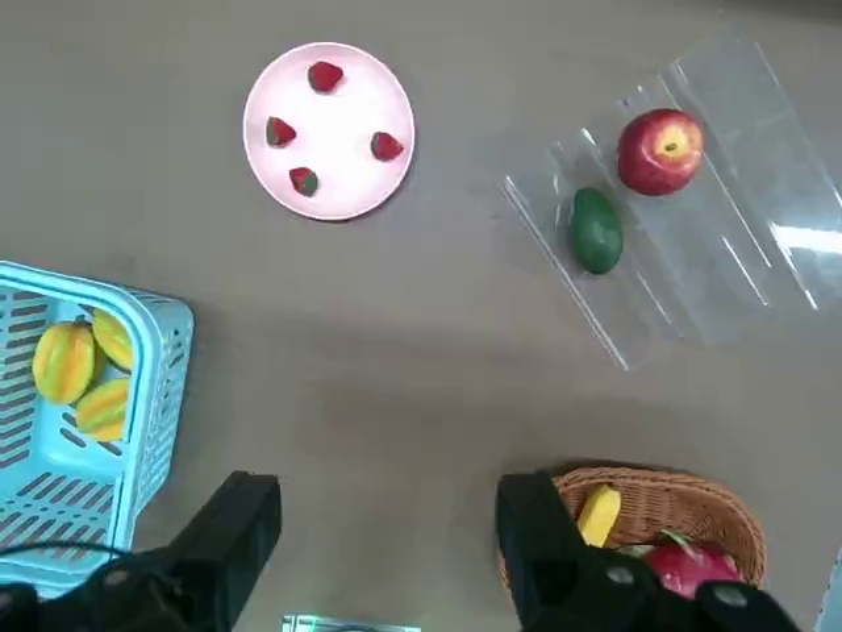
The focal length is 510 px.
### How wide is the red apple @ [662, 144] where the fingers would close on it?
I'd say 0.075m.

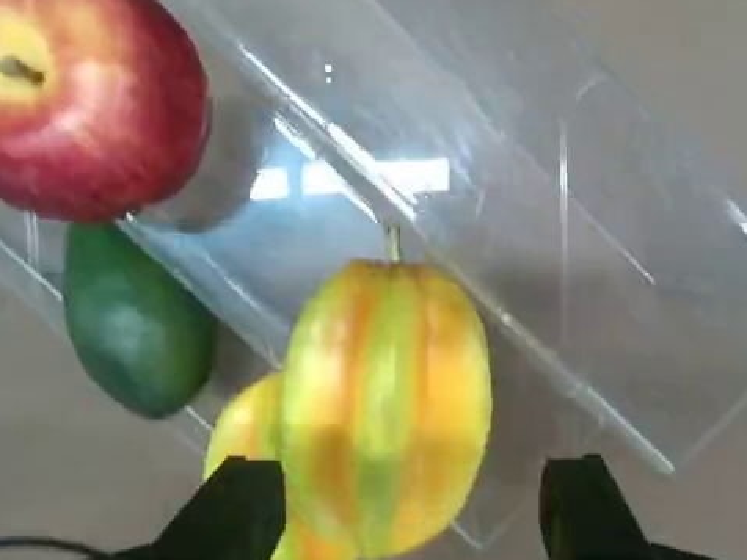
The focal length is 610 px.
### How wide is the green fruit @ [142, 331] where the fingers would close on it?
I'd say 0.052m.

